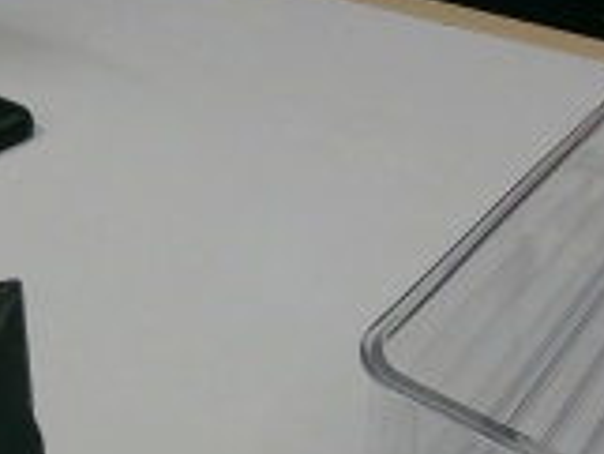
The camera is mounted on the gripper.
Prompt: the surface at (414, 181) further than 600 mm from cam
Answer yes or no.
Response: no

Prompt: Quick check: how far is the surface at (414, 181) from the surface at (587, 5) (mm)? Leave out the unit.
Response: 1786

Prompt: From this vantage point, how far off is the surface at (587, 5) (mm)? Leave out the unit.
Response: 1933

